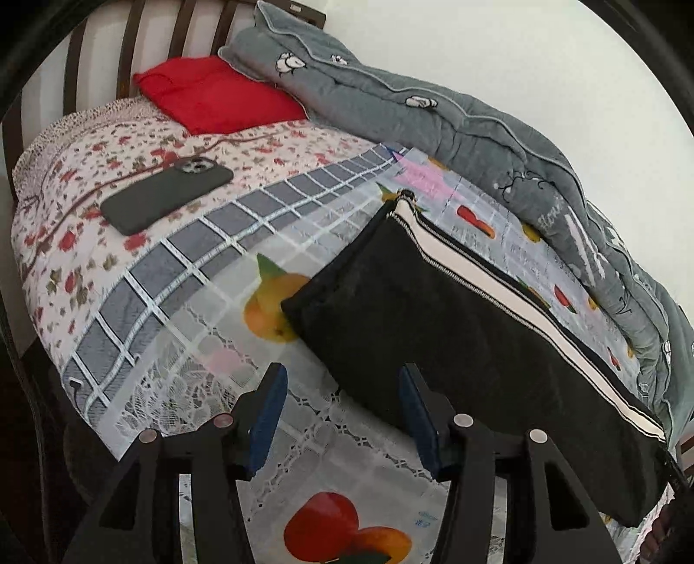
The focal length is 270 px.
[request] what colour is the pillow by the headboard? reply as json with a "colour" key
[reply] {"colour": "red"}
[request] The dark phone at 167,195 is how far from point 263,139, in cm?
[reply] 20.9 centimetres
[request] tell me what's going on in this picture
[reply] a gripper is over a bed where a black piece of clothing with a pale stripe lies on a fruit-print sheet, with a phone, a pillow and a bunched-up quilt around it.
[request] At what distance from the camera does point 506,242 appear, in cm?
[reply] 41.6 centimetres
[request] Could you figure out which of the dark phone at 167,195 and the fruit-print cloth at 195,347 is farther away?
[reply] The dark phone
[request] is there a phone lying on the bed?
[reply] yes, there's one
